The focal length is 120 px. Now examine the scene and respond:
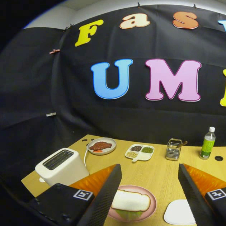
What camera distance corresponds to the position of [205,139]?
0.434 metres

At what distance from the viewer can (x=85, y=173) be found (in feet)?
1.518

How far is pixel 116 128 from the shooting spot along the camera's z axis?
0.892m

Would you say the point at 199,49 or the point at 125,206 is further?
the point at 199,49

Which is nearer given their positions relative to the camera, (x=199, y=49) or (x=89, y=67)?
(x=199, y=49)

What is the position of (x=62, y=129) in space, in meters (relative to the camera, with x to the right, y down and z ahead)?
(-0.537, 0.178, 1.135)

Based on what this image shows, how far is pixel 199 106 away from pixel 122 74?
56.5 cm

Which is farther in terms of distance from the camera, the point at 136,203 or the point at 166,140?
the point at 166,140

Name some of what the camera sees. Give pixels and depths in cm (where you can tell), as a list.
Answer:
- wooden table (156, 171): 46.0 cm
- small metal wire holder (173, 149)
- green-labelled bottle (207, 143): 42.0 cm
- white tray (178, 213)
- white toaster (61, 166): 36.3 cm
- pink plate (152, 199): 29.0 cm

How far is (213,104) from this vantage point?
53.5 centimetres

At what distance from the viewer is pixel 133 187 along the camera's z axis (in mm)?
366

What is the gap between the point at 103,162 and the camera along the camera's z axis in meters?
0.608

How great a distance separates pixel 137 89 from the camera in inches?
29.30

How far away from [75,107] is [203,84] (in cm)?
101.7

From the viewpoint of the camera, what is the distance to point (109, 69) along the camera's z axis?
2.632ft

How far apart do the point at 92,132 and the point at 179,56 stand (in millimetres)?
952

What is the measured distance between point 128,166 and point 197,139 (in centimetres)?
52.1

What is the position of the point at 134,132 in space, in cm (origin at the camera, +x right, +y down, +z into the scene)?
(15.4, 15.9, 83.3)
